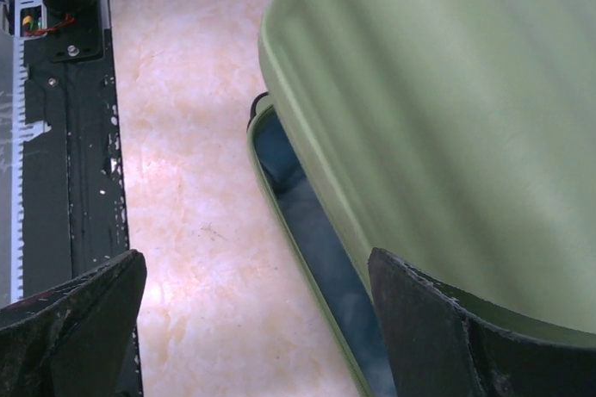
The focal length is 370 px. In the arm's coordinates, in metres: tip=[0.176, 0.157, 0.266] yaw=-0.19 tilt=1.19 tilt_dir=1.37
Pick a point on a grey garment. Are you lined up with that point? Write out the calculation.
Grey garment: at (311, 228)
Going straight down, the gripper lands at: (257, 306)
Offset right in the image ≈ 0.058 m
Offset up in the image ≈ 0.083 m
Image right, in the arm's axes = (cos(yaw), sin(yaw)) = (cos(-0.19), sin(-0.19)) = (0.982, -0.189)
Image up, in the arm's axes = (-sin(yaw), cos(yaw)) = (0.189, 0.982)
Move = offset right × image right + offset up × image up = 0.058 × (0.982, -0.189) + 0.083 × (0.189, 0.982) = (0.073, 0.071) m
New position = tip + move = (0.176, 0.157) + (0.073, 0.071) = (0.249, 0.228) m
Distance to move = √(0.073² + 0.071²) = 0.102 m
Lined up (within 0.02 m)? 0.102 ≥ 0.02, so no
